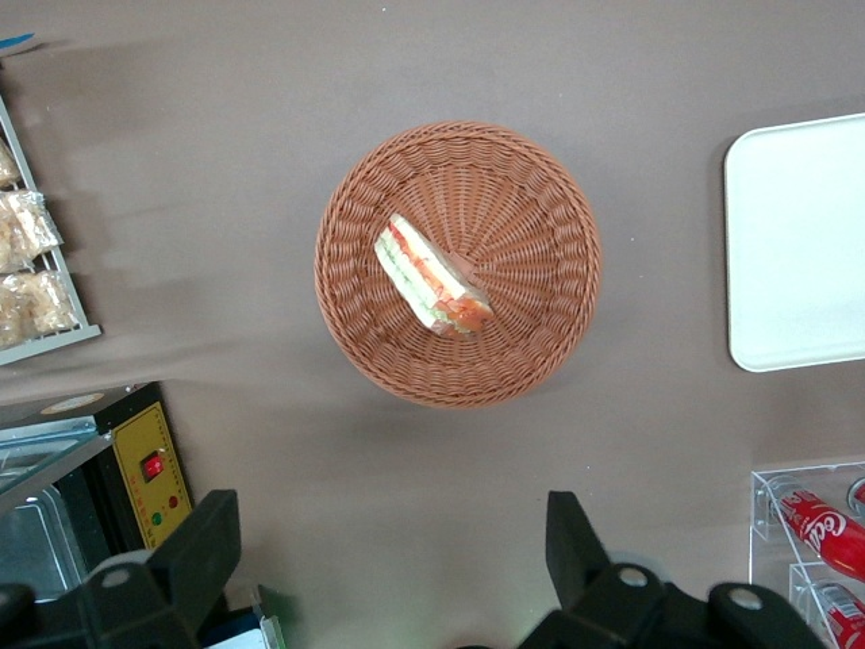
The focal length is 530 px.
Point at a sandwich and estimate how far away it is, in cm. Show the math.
Pixel: (431, 276)
Endpoints: (406, 301), (447, 261)
Apparent span = √((447 - 406)² + (301 - 261)²) = 57 px
Physical span ≈ 5.3 cm
Depth = focal length × physical span / apparent span = 530 × 5.3 / 57 = 49.3 cm
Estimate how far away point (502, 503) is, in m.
0.65
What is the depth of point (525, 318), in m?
0.58
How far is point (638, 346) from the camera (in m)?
0.60
